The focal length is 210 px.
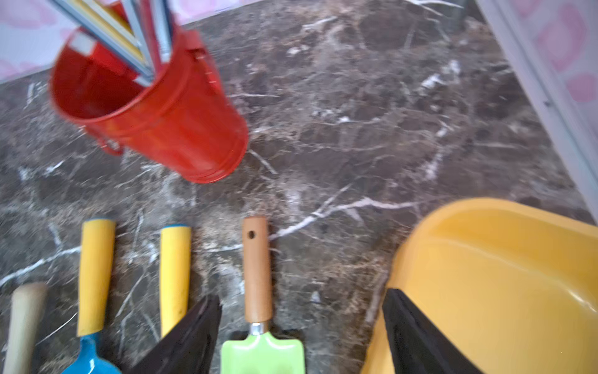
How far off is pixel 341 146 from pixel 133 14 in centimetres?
18.4

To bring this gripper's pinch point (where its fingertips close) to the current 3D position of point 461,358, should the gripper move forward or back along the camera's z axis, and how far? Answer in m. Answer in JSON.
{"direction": "back", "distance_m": 0.033}

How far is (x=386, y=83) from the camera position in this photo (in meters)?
0.226

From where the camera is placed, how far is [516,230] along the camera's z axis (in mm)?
135

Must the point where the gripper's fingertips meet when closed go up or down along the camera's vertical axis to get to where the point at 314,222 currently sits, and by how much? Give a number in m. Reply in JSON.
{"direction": "up", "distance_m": 0.019}

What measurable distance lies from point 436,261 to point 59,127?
0.488 m

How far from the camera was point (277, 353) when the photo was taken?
171 mm

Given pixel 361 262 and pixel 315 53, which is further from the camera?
pixel 315 53

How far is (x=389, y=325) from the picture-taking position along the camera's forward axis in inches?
3.57

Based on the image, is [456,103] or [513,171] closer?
[513,171]

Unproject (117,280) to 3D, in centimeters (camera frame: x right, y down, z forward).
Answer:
(-18.7, 9.1, 21.9)

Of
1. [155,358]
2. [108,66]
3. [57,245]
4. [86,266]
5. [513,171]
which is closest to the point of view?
[155,358]

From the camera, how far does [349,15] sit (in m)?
0.260

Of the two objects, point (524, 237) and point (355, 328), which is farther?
point (355, 328)

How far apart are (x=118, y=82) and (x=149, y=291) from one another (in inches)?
7.18

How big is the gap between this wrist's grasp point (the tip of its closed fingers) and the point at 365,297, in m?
0.105

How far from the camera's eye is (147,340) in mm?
198

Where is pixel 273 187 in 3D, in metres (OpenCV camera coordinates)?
(-0.024, -0.001, 0.217)

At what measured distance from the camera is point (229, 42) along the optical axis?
0.282m

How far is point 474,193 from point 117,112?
0.273m

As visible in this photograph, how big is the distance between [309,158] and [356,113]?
0.221 ft

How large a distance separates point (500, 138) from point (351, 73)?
0.508 ft

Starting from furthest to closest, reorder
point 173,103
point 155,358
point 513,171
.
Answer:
point 513,171 → point 173,103 → point 155,358

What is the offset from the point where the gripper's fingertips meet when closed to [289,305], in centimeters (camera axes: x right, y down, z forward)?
(-1.1, 4.7, 9.2)

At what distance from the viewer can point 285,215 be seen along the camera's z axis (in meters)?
0.207

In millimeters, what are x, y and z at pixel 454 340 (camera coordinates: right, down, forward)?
(121, 109, 160)

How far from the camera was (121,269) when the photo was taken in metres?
0.221
